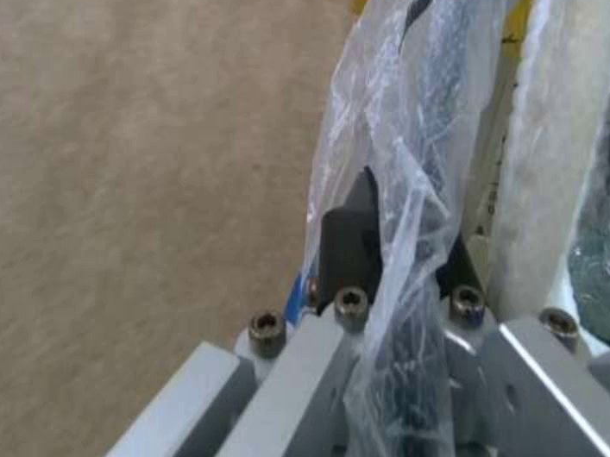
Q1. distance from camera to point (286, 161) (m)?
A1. Estimated at 0.484 m.

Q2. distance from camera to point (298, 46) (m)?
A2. Estimated at 0.559 m.

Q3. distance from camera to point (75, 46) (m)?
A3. Estimated at 0.500 m.

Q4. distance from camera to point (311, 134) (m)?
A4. Estimated at 0.503 m.

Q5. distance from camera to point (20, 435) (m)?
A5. Estimated at 0.348 m.

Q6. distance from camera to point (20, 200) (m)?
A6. Estimated at 0.421 m.

